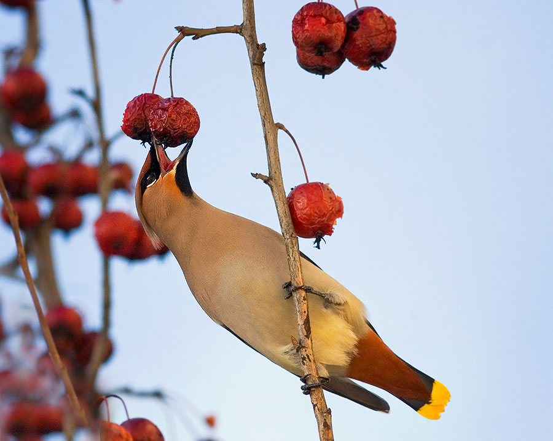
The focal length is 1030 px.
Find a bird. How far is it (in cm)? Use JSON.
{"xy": [260, 291], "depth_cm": 46.4}
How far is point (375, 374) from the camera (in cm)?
50.9
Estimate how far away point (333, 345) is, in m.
0.483
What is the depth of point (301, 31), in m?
0.395
